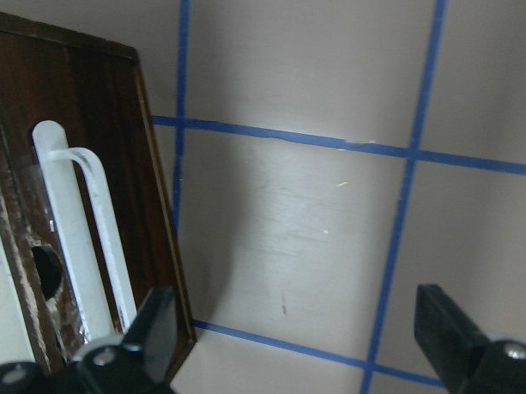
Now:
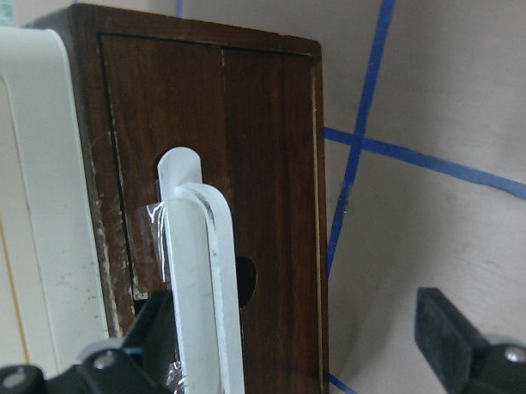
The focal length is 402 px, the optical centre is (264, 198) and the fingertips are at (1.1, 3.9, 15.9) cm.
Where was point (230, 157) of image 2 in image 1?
[85, 133]
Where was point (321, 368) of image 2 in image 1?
[186, 315]
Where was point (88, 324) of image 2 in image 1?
out of view
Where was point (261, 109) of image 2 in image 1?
[102, 97]
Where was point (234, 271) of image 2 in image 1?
[112, 210]
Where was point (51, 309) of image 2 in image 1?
out of view
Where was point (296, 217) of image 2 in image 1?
[144, 186]
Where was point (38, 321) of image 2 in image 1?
out of view
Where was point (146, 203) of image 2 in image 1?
[27, 164]
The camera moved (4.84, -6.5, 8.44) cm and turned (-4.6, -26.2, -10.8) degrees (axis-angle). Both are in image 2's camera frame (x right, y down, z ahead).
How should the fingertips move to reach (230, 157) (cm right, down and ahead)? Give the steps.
Match in image 1: (85, 133)
Lens distortion: small
Corrected for the turn = (85, 133) rotated by (4.6, 26.2, 10.8) degrees = (294, 92)
Parallax in y = 92 - 157 = -65 px
Pixels from centre = 92 - 198 = -106 px
Depth = (focal length · move down - pixels from centre · move ahead) / parallax = (402 · (-6.5) - (-106) · 8.44) / (-65) = (-2613 - (-894.64)) / (-65) = -1718.36 / (-65) = 26.4 cm
Right of the camera = (x - centre x) · depth / focal length = (230 - 264) · 26.4 / 402 = -2.2 cm
Down from the camera = (y - centre y) · depth / focal length = (157 - 198) · 26.4 / 402 = -2.7 cm
From the fingertips = (right, down, depth) - fingertips = (-2.2, -2.7, 26.4) - (1.1, 3.9, 15.9) = (-3.3, -6.6, 10.5) cm
If I closed now, would that point be between the fingertips? no
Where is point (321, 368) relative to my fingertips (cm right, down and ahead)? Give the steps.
Match in image 1: (186, 315)
Lens distortion: small
Corrected for the turn = (186, 315) rotated by (4.6, 26.2, 10.8) degrees = (354, 282)
Parallax in y = 282 - 368 = -86 px
Pixels from centre = 282 - 198 = 84 px
Depth = (focal length · move down - pixels from centre · move ahead) / parallax = (402 · (-6.5) - 84 · 8.44) / (-86) = (-2613 - 708.96) / (-86) = -3321.96 / (-86) = 38.6 cm
Right of the camera = (x - centre x) · depth / focal length = (321 - 264) · 38.6 / 402 = 5.5 cm
Down from the camera = (y - centre y) · depth / focal length = (368 - 198) · 38.6 / 402 = 16.3 cm
From the fingertips = (right, down, depth) - fingertips = (5.5, 16.3, 38.6) - (1.1, 3.9, 15.9) = (4.4, 12.4, 22.7) cm
If I closed now, would that point be between the fingertips? no
